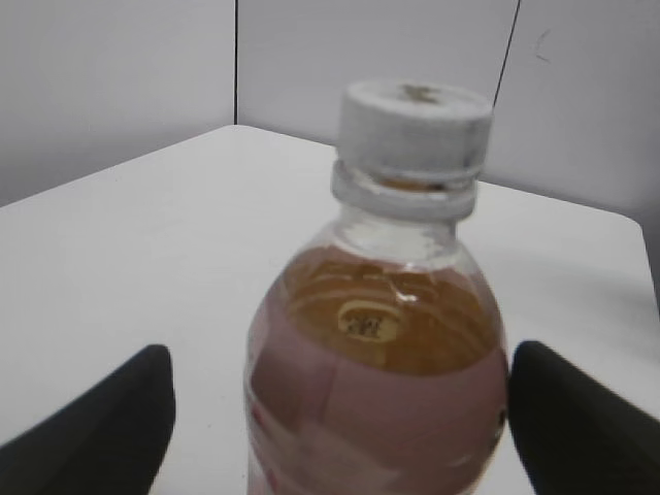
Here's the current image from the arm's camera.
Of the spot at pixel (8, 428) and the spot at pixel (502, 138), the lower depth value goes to the spot at pixel (8, 428).
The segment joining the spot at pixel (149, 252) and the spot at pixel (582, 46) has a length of 50.3 cm.
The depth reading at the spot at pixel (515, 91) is 61.7 cm.
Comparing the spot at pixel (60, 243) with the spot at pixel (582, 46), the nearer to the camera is the spot at pixel (60, 243).
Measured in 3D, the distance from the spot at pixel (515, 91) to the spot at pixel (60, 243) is 51.8 cm.
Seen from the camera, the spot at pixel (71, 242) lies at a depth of 42.3 cm.
